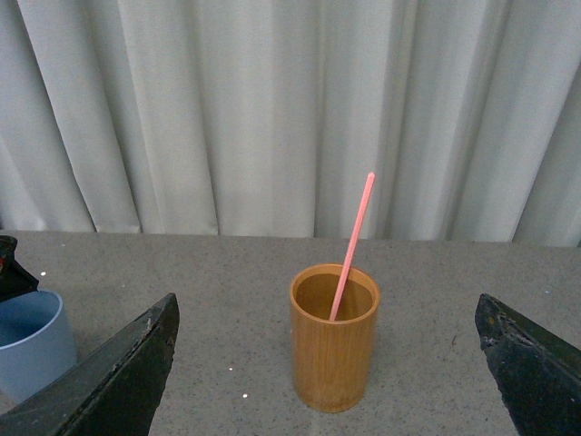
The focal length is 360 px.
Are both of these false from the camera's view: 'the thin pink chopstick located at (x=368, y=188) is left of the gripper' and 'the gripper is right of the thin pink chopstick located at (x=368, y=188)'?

yes

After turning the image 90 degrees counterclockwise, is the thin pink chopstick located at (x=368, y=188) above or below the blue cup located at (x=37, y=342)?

above

